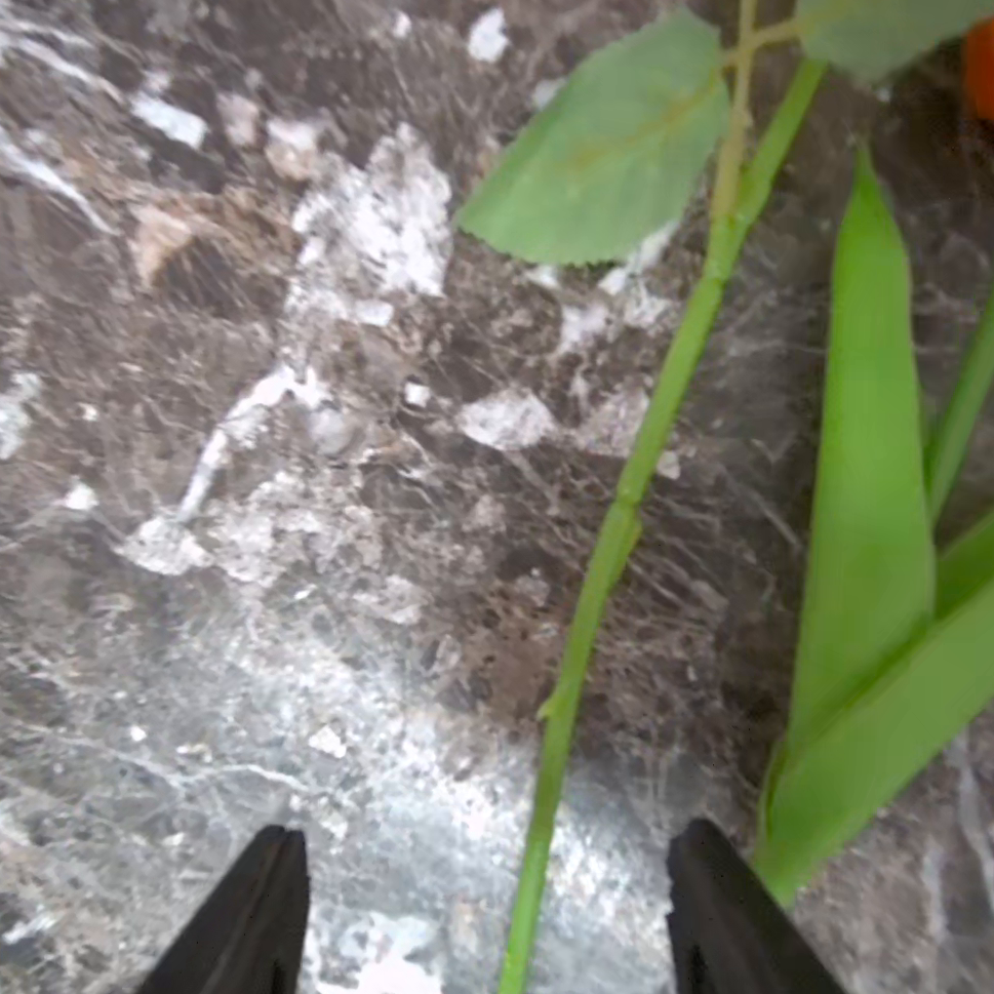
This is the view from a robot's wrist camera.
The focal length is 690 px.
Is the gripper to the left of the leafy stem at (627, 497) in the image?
Yes.

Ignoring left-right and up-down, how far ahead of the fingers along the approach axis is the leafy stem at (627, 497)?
0.055 m.

